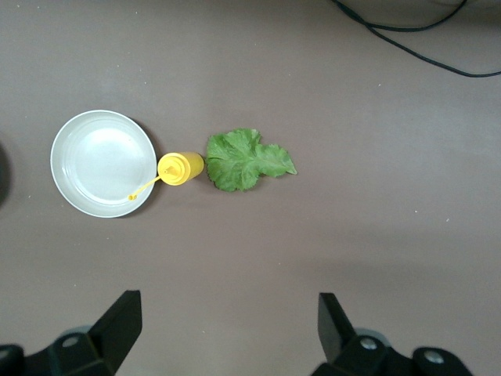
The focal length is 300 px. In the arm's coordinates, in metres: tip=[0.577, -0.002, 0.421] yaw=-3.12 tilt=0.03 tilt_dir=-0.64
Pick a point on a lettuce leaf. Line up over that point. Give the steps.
Lettuce leaf: at (237, 160)
Going straight down, the gripper lands at: (249, 198)
Error right in the image ≈ -0.021 m
Error up in the image ≈ 0.073 m
Image right, in the arm's axes = (cos(yaw), sin(yaw)) = (cos(-3.12), sin(-3.12)) = (-1.000, -0.022)
Image up, in the arm's axes = (-sin(yaw), cos(yaw)) = (0.022, -1.000)
Move = error right × image right + error up × image up = -0.021 × (-1.000, -0.022) + 0.073 × (0.022, -1.000) = (0.023, -0.073) m
Target = tip + move = (0.577, -0.002) + (0.023, -0.073) = (0.600, -0.075) m
Distance to move = √(0.023² + (-0.073)²) = 0.077 m
Lined up before moving (within 0.02 m)? 0.077 ≥ 0.02, so no
